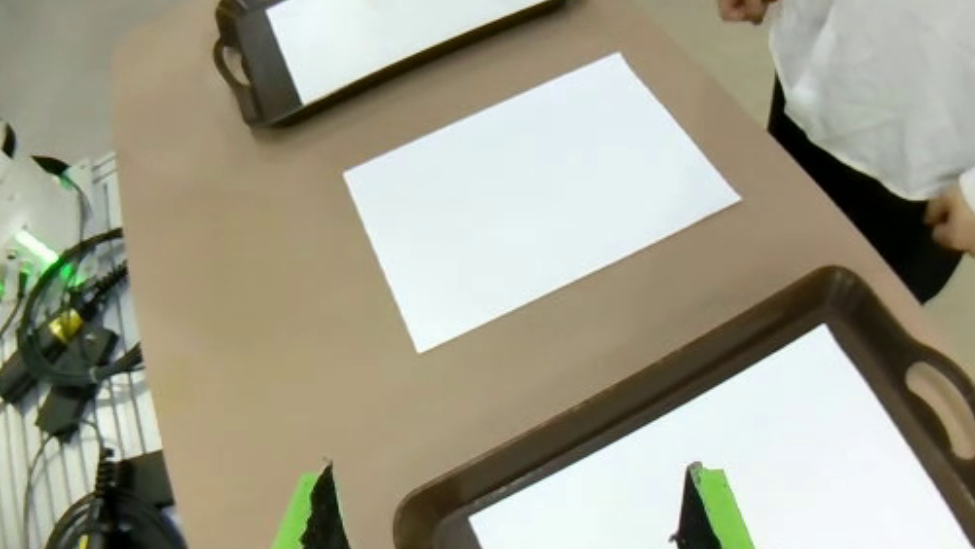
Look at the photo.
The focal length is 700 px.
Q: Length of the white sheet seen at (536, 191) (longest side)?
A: 294 millimeters
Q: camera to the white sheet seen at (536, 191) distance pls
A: 603 millimeters
